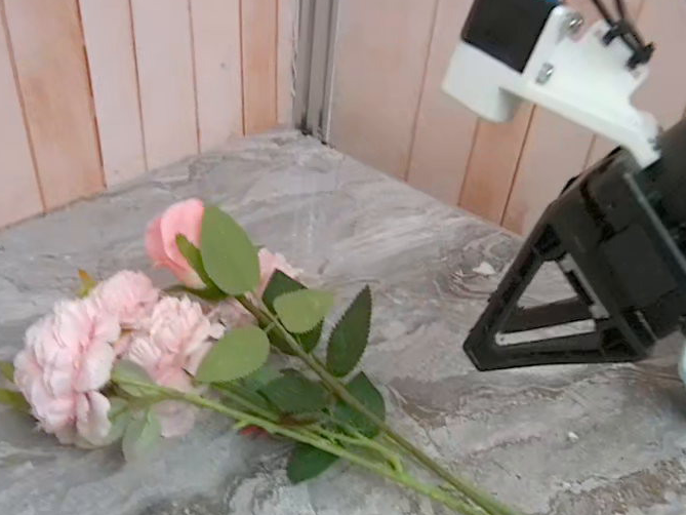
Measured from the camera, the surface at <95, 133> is 63 cm away.
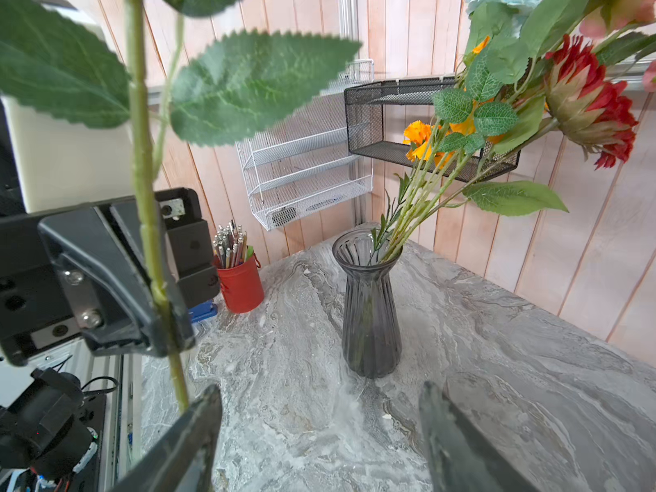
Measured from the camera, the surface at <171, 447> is 7 cm away.
